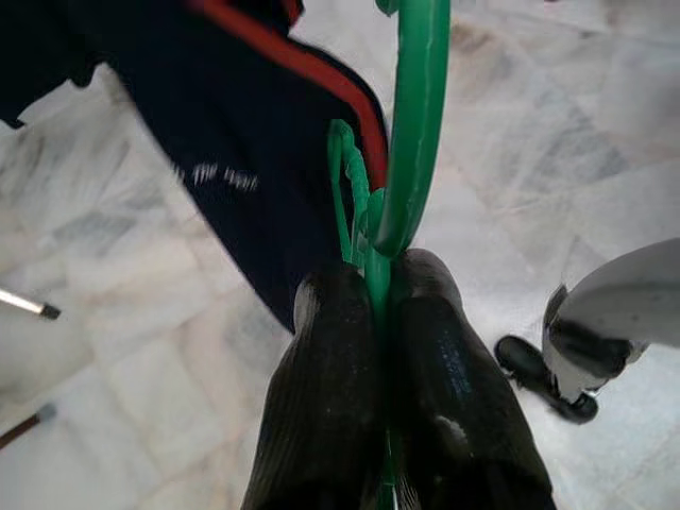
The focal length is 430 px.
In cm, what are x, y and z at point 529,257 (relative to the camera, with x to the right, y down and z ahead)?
(38.2, 0.7, 88.8)

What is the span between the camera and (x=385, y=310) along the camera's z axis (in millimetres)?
78

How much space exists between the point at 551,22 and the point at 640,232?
58.4cm

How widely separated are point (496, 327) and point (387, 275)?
819 millimetres

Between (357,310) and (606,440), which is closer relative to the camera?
(357,310)

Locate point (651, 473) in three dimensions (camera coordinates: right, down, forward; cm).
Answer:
(51.2, 36.6, 71.7)

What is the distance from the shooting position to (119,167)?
40.14 inches

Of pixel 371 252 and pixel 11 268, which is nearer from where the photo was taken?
pixel 371 252

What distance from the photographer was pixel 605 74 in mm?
1022

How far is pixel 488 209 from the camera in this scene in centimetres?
93.8

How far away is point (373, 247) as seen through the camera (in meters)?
0.079

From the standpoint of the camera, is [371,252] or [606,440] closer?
[371,252]

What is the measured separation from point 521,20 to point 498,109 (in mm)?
279

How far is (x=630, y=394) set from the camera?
764 mm

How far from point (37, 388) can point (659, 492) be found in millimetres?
1169

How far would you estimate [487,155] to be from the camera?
3.231 ft

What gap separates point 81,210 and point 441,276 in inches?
43.93

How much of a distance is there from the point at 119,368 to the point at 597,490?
3.003ft

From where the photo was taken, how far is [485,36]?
3.565ft

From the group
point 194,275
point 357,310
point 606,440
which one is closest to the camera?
point 357,310

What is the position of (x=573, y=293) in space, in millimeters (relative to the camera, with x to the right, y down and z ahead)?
(215, 37, 403)

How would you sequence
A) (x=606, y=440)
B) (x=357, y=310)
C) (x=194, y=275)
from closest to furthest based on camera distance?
1. (x=357, y=310)
2. (x=606, y=440)
3. (x=194, y=275)

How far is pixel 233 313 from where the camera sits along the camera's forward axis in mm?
898
